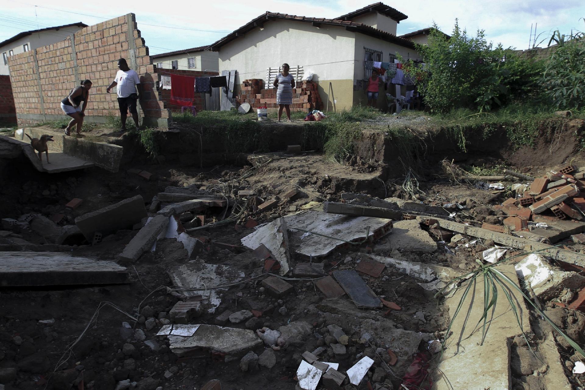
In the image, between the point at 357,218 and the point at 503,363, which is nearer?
the point at 503,363

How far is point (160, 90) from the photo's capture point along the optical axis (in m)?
7.25

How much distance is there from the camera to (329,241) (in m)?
4.16

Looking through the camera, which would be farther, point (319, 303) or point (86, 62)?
point (86, 62)

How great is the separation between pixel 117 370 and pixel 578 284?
3.72 metres

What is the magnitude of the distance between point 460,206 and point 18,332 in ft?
19.6

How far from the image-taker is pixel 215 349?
100 inches

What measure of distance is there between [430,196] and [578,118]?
12.3 feet

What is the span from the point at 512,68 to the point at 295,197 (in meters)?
7.54

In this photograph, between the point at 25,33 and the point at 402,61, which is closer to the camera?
the point at 402,61

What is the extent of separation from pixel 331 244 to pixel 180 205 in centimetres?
251

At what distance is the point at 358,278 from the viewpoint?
137 inches

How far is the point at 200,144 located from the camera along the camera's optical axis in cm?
743

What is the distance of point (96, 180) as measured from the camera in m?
6.57

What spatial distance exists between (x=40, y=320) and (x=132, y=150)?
503 centimetres

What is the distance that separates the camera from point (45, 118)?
10.7 metres

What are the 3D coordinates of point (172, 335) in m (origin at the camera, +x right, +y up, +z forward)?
(-0.92, -1.07, 2.71)

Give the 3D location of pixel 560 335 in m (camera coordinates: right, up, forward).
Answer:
(1.97, -1.03, 2.60)

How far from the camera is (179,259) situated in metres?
3.87

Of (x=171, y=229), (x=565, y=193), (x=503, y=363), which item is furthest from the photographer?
(x=565, y=193)

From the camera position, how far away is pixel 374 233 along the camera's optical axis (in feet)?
14.0

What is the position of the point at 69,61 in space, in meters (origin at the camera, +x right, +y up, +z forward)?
(-5.71, 3.44, 9.08)

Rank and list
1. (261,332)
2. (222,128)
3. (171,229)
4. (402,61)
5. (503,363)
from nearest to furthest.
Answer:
(503,363) < (261,332) < (171,229) < (222,128) < (402,61)
